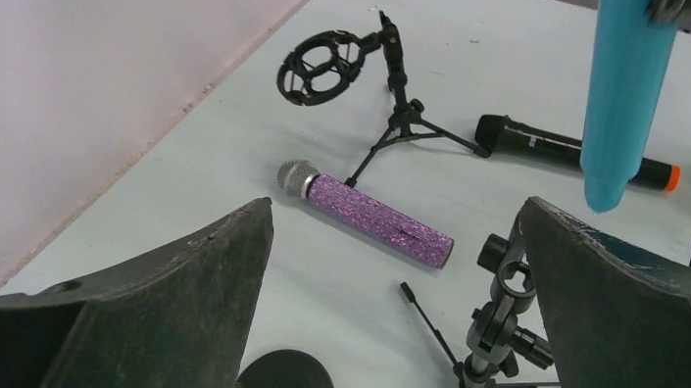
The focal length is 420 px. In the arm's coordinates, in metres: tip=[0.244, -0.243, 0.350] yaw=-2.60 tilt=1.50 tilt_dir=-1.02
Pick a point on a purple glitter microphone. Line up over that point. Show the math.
Purple glitter microphone: pixel (356, 209)
Where the gripper would land: (441, 370)
Error right in the picture ≈ -0.089 m
Error up in the picture ≈ 0.169 m
Picture right, in the arm's axes = (cos(yaw), sin(yaw)) = (cos(-2.60), sin(-2.60)) = (-0.857, -0.516)
Picture up, in the arm's axes = (-sin(yaw), cos(yaw)) = (0.516, -0.857)
Move = error right × picture right + error up × picture up = -0.089 × (-0.857, -0.516) + 0.169 × (0.516, -0.857) = (0.163, -0.099) m
New position = tip + move = (0.244, -0.243) + (0.163, -0.099) = (0.407, -0.342) m
Distance to move = √(0.163² + (-0.099)²) = 0.191 m
Lined up already (within 0.02 m)? 0.191 ≥ 0.02, so no
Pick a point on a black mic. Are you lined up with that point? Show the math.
Black mic: pixel (509, 137)
Where the gripper would land: (441, 370)
Error right in the picture ≈ 0.102 m
Error up in the picture ≈ 0.255 m
Picture right, in the arm's axes = (cos(yaw), sin(yaw)) = (cos(-2.60), sin(-2.60)) = (-0.857, -0.516)
Picture up, in the arm's axes = (-sin(yaw), cos(yaw)) = (0.516, -0.857)
Move = error right × picture right + error up × picture up = 0.102 × (-0.857, -0.516) + 0.255 × (0.516, -0.857) = (0.044, -0.271) m
New position = tip + move = (0.244, -0.243) + (0.044, -0.271) = (0.288, -0.514) m
Distance to move = √(0.044² + (-0.271)²) = 0.275 m
Lined up (within 0.02 m)? 0.275 ≥ 0.02, so no
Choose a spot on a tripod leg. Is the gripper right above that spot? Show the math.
Tripod leg: pixel (378, 145)
Where the gripper would land: (441, 370)
Error right in the picture ≈ -0.064 m
Error up in the picture ≈ 0.259 m
Picture right, in the arm's axes = (cos(yaw), sin(yaw)) = (cos(-2.60), sin(-2.60)) = (-0.857, -0.516)
Picture up, in the arm's axes = (-sin(yaw), cos(yaw)) = (0.516, -0.857)
Move = error right × picture right + error up × picture up = -0.064 × (-0.857, -0.516) + 0.259 × (0.516, -0.857) = (0.188, -0.189) m
New position = tip + move = (0.244, -0.243) + (0.188, -0.189) = (0.432, -0.432) m
Distance to move = √(0.188² + (-0.189)²) = 0.267 m
Lined up (within 0.02 m)? 0.267 ≥ 0.02, so no
